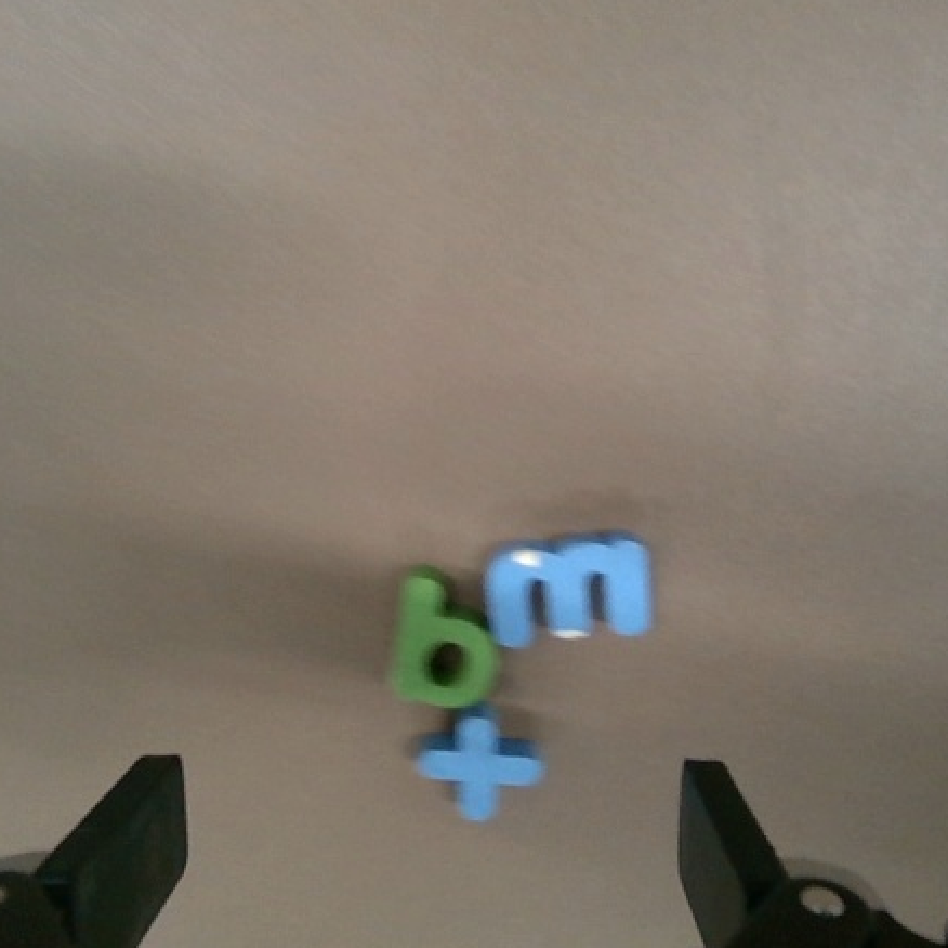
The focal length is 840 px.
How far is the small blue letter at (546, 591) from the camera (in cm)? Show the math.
Real span ≈ 3.7 cm
Edges: (488, 597), (649, 581)
Apparent span = √((649 − 488)² + (597 − 581)²) = 162 px
Depth = focal length × real span / apparent span = 840 × 3.7 / 162 = 19.2 cm
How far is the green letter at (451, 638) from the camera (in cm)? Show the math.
Real span ≈ 2.3 cm
Edges: (396, 632), (495, 644)
Apparent span = √((495 − 396)² + (644 − 632)²) = 100 px
Depth = focal length × real span / apparent span = 840 × 2.3 / 100 = 19.3 cm
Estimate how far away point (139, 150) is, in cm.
17.2
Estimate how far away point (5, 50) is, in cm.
16.7
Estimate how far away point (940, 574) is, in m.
0.20
